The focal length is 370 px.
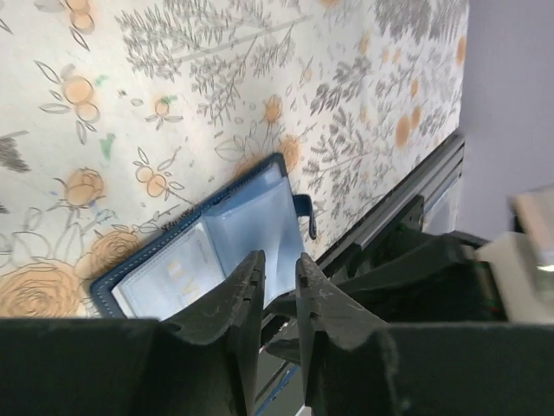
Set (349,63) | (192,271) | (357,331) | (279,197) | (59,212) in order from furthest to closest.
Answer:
(349,63), (279,197), (192,271), (59,212), (357,331)

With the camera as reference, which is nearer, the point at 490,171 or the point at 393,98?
the point at 393,98

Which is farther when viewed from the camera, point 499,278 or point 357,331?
point 499,278

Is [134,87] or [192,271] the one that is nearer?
[134,87]

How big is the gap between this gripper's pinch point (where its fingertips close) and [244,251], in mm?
103

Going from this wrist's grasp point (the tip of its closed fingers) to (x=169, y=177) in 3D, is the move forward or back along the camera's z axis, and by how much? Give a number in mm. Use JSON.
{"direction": "forward", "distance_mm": 63}

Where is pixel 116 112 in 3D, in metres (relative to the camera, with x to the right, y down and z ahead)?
(-0.078, -0.046, 0.182)

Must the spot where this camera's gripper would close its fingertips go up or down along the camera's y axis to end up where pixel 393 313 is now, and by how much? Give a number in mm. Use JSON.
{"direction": "down", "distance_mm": 44}

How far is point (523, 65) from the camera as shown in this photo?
549mm

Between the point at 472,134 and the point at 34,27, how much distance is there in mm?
668

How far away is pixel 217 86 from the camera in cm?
22.6

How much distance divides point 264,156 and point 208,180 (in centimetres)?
5.3

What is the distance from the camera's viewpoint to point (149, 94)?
0.193m

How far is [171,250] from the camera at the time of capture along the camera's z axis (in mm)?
211

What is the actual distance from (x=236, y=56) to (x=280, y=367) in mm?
270

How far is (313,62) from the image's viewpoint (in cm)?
29.1

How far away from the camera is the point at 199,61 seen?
21.2 cm

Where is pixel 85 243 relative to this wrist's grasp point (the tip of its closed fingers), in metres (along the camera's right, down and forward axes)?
(-0.095, -0.003, 0.034)

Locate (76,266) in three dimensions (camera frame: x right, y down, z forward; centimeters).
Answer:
(-9.8, 2.9, 18.2)

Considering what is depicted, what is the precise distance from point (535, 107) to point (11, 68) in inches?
26.14

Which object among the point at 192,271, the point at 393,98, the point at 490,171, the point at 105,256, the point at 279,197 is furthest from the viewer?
the point at 490,171

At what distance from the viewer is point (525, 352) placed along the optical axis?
0.104ft

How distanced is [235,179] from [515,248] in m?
0.169

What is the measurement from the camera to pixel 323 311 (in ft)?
0.278

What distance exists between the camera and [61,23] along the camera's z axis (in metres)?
0.157

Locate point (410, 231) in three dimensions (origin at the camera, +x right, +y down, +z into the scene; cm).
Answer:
(16.8, 3.0, 46.2)

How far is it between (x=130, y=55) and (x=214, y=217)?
98mm
